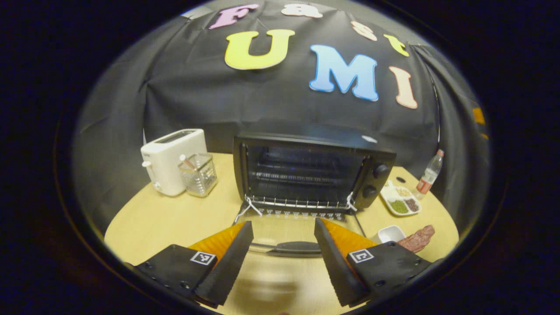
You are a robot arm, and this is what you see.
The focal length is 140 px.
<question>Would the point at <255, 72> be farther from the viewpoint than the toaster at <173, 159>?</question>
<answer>yes</answer>
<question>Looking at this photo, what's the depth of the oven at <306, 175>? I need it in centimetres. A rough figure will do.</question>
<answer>40 centimetres</answer>
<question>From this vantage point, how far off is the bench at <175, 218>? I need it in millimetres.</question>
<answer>248 millimetres</answer>
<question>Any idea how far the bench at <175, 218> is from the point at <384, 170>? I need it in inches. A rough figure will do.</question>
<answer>20 inches</answer>
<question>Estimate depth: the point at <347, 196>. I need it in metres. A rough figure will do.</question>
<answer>0.31 metres</answer>
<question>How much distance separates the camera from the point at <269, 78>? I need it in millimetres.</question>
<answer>492 millimetres</answer>
